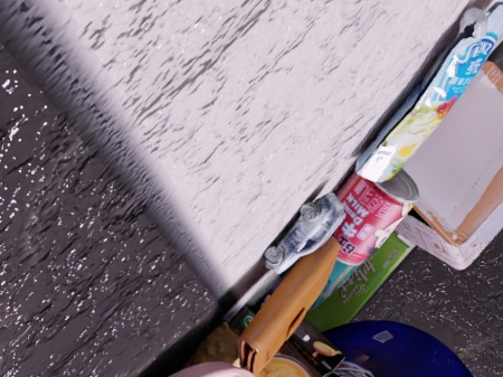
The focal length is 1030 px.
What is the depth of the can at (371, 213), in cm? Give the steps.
Opposite edges: (408, 174), (339, 261)
Physical span ≈ 10.7 cm
Apparent span = sqrt((408 - 339)^2 + (261 - 174)^2) = 111 px
Depth = focal length * physical span / apparent span = 1030 * 10.7 / 111 = 99.3 cm
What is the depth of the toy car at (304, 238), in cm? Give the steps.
Opposite edges: (337, 196), (273, 273)
Physical span ≈ 8.9 cm
Apparent span = sqrt((337 - 273)^2 + (273 - 196)^2) = 100 px
Depth = focal length * physical span / apparent span = 1030 * 8.9 / 100 = 91.7 cm
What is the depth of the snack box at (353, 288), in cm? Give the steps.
Opposite edges: (317, 329), (410, 243)
Physical span ≈ 16.8 cm
Apparent span = sqrt((410 - 317)^2 + (329 - 243)^2) = 127 px
Depth = focal length * physical span / apparent span = 1030 * 16.8 / 127 = 136.3 cm
